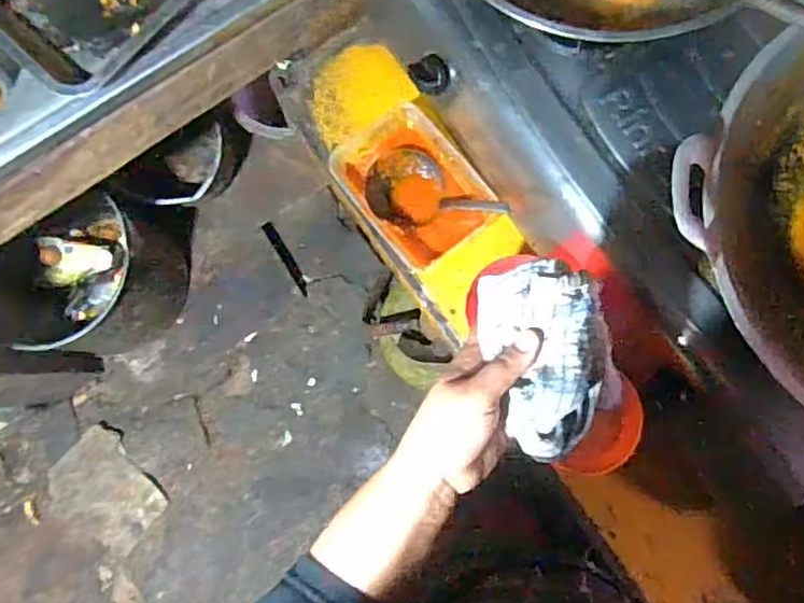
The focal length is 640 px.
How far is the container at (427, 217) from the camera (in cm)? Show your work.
Edges: (367, 128), (456, 246)
Real size ≈ 16.8 cm
Size in the image = sqrt((456 - 367)^2 + (246 - 128)^2) = 148 px
Distance from the camera = focal length * real size / size in the image = 640 * 16.8 / 148 = 72.6 cm
